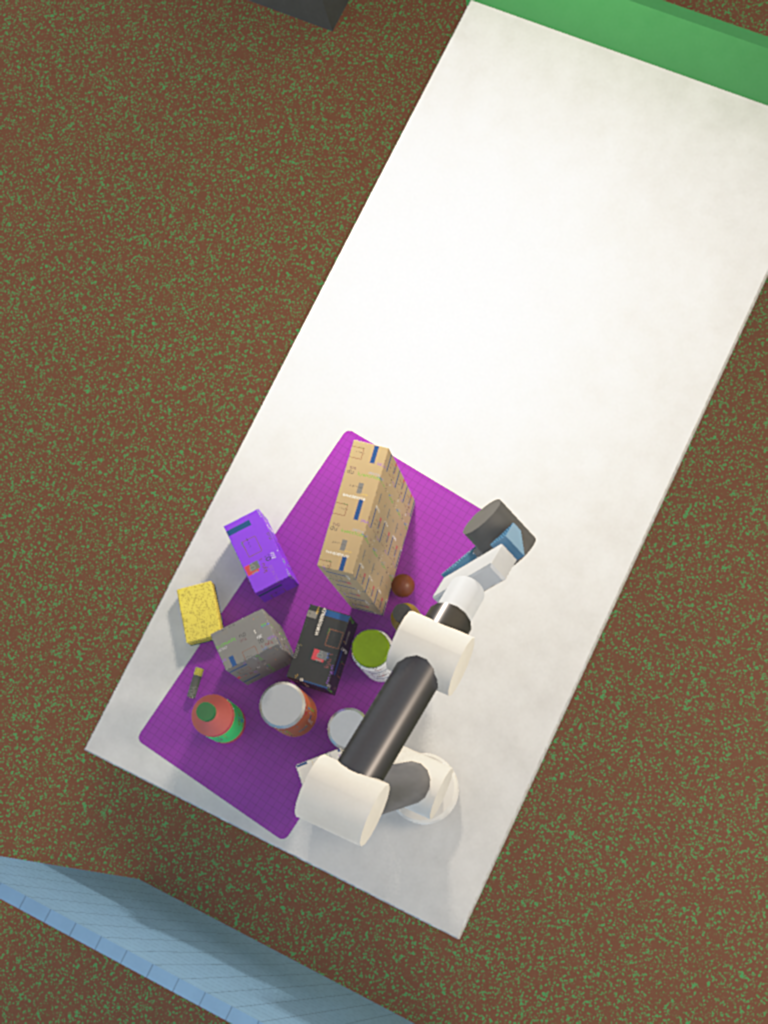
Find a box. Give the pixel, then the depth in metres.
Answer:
[322, 649], 2.695 metres

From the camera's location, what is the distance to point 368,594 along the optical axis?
2.62 m

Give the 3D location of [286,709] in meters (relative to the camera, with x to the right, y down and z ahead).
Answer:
(-0.154, 0.312, 2.645)

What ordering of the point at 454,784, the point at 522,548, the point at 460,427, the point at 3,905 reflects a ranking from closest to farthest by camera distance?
the point at 522,548 → the point at 454,784 → the point at 460,427 → the point at 3,905

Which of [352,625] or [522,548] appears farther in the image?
[352,625]

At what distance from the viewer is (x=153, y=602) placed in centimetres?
355.6

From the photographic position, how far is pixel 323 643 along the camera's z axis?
2697 millimetres

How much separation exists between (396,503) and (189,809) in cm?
106.9

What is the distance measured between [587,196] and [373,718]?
1177mm

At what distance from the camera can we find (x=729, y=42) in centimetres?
277.4

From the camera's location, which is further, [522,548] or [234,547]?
[234,547]

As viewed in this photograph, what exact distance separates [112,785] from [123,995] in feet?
1.38

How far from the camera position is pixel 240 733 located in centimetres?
274.6

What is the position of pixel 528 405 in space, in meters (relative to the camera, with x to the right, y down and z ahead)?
(0.244, -0.180, 2.831)

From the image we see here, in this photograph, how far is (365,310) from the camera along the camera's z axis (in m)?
2.92

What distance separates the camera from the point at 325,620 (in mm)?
2707

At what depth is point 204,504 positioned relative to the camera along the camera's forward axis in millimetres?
3596

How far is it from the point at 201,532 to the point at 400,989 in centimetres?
105.0
